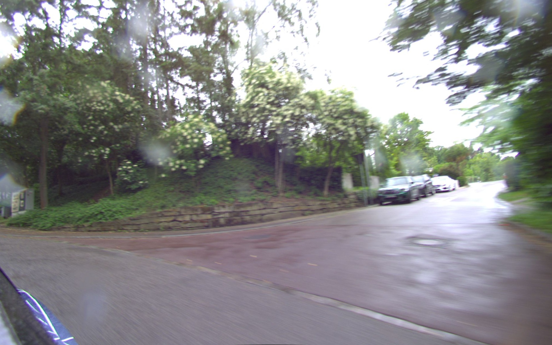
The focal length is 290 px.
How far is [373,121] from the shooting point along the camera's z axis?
47.9ft

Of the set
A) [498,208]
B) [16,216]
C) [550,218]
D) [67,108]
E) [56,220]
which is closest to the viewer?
[550,218]

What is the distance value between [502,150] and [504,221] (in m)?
6.95

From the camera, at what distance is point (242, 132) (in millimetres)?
15201

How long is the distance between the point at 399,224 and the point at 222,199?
6.92 metres

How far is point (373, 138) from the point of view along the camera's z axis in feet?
50.7

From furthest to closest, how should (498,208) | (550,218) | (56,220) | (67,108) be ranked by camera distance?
(56,220), (67,108), (498,208), (550,218)

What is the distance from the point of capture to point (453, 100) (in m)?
7.68

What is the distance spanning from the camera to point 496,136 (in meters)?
12.4

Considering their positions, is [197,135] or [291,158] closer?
[197,135]

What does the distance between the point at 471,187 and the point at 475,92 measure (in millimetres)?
38801

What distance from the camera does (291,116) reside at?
12.5 meters

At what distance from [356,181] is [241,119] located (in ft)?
29.9

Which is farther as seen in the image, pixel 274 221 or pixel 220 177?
pixel 220 177

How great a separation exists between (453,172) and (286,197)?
119 ft

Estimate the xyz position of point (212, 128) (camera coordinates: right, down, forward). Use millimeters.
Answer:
(-2418, -1698, 11653)

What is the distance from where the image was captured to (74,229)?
36.4 ft

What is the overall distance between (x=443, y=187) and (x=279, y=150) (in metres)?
16.3

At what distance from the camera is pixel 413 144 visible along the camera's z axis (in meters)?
42.6

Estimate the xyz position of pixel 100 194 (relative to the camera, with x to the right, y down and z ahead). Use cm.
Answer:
(-919, 120, 1539)

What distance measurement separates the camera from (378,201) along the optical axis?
16.4 m

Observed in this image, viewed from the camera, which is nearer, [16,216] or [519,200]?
[519,200]

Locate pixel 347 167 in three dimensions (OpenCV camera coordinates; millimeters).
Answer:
(4308, -203, 16390)
